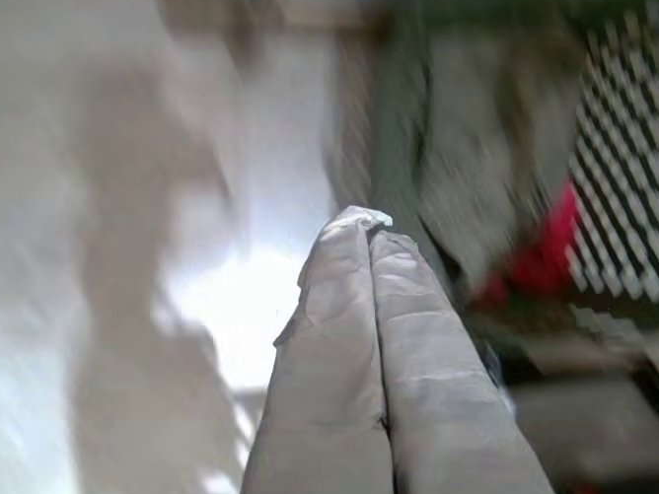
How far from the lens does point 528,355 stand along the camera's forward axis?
688 millimetres

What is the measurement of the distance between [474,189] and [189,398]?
1.506 feet

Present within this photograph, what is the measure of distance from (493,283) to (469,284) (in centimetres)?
3.3

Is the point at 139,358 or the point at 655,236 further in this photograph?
the point at 139,358

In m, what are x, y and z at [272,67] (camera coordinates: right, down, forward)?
(-0.082, -0.250, 0.904)

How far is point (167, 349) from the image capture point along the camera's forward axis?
0.853 m

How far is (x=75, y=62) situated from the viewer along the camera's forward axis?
0.880 meters

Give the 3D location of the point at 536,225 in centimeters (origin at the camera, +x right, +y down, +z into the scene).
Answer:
(24.7, -2.5, 78.1)

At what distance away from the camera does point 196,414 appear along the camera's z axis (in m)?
0.849

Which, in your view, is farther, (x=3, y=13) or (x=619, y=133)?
(x=3, y=13)

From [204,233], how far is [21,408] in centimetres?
34.2

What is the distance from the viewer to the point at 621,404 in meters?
0.669

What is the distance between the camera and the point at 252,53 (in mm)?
901

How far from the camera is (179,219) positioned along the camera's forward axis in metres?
0.870

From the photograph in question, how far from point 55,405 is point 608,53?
813 mm

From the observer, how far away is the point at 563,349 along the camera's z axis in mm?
693

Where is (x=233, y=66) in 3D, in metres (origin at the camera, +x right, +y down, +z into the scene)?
(-0.137, -0.251, 0.900)

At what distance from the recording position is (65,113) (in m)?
0.872

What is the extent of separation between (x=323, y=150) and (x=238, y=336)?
282 mm

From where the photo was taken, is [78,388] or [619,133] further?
[78,388]

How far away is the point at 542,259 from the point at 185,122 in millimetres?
502
